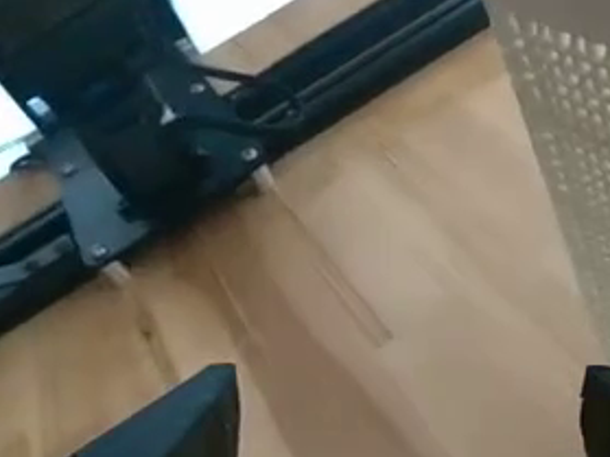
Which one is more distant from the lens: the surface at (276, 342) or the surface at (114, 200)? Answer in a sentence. That would be the surface at (114, 200).
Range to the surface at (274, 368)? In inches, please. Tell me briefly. 14 in from the camera.
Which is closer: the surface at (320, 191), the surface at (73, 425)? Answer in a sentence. The surface at (73, 425) is nearer the lens.
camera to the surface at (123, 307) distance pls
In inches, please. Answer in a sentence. The camera is 17 in from the surface at (123, 307).
